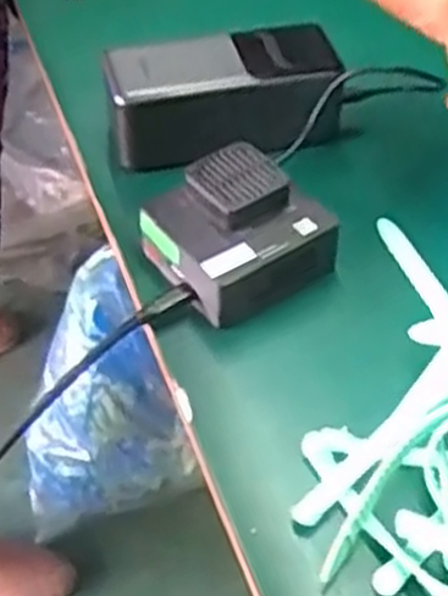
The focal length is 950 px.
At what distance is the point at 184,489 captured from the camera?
45.96 inches

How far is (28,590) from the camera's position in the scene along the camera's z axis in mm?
1134

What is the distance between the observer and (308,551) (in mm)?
390

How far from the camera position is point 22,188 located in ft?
5.216

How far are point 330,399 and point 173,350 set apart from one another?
0.082 m

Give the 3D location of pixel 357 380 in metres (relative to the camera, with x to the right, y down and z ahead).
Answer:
(0.062, 0.039, 0.443)

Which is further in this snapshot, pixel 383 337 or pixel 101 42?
pixel 101 42

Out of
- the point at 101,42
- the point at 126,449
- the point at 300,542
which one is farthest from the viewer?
the point at 126,449

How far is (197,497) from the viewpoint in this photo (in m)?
1.176

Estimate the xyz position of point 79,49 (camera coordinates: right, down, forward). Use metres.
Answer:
(-0.077, -0.132, 0.519)

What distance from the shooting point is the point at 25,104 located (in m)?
1.844

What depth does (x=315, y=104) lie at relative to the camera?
1.754 ft

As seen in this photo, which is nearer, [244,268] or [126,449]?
[244,268]

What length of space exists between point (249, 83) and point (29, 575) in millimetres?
797

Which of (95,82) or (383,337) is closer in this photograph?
(383,337)

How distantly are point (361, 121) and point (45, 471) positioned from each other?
0.764 meters

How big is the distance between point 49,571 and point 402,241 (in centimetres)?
79.2

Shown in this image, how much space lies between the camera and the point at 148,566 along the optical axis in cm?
115.8

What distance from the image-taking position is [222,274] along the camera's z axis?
460mm

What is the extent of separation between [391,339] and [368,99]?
0.173 metres

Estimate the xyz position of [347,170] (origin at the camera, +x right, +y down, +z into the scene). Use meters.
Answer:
(0.073, -0.075, 0.567)

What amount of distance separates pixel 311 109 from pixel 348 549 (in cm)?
25.7

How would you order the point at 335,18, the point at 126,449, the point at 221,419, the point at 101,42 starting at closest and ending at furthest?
1. the point at 221,419
2. the point at 101,42
3. the point at 335,18
4. the point at 126,449
